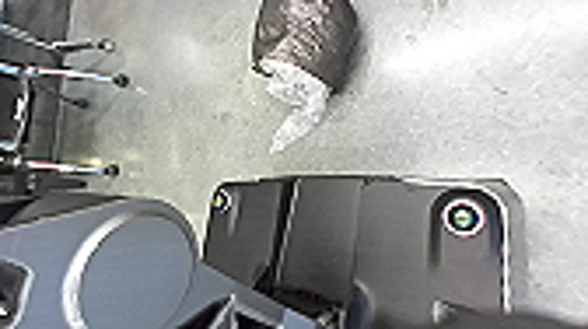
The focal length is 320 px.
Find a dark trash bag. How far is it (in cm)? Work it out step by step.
Location: (306, 26)
Edge pixels: (256, 25), (351, 48)
Apparent size = sqrt((351 - 256)**2 + (48 - 25)**2) = 98 px
Actual size ~ 27.8 cm
Distance = focal length * actual size / apparent size = 320 * 27.8 / 98 = 90.8 cm
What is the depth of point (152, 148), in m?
1.477
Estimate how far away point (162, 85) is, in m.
1.494
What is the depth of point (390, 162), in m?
0.843
